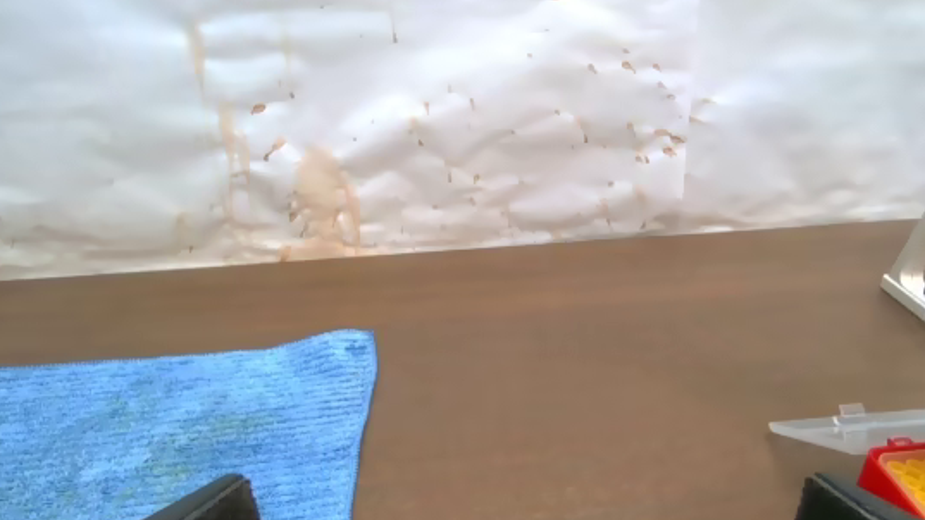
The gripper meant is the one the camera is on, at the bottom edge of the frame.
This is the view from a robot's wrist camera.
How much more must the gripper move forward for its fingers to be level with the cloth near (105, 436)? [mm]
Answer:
Roughly 195 mm.
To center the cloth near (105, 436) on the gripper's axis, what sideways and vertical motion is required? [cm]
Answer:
It's 27.9 cm to the left and 16.4 cm down.
